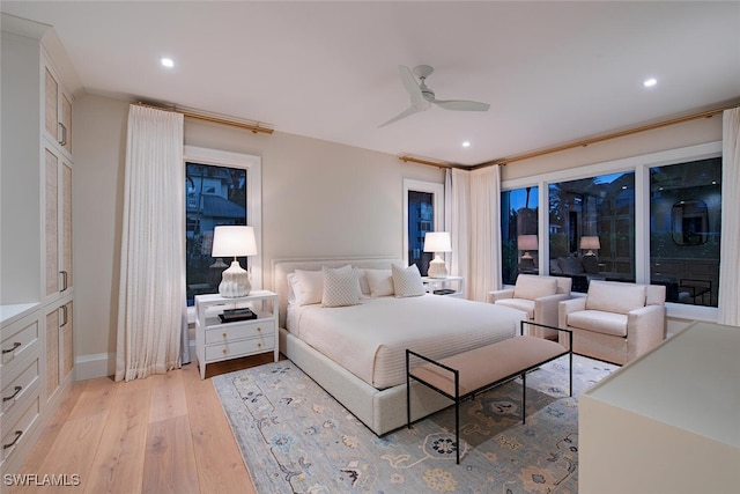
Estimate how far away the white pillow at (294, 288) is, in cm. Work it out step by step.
Edges: (292, 272), (295, 304)
True size: about 37.3 cm
Apparent size = sqrt((295 - 292)^2 + (304 - 272)^2) = 32 px
Focal length: about 320 px
Distance from the camera = focal length * true size / apparent size = 320 * 37.3 / 32 = 373.0 cm
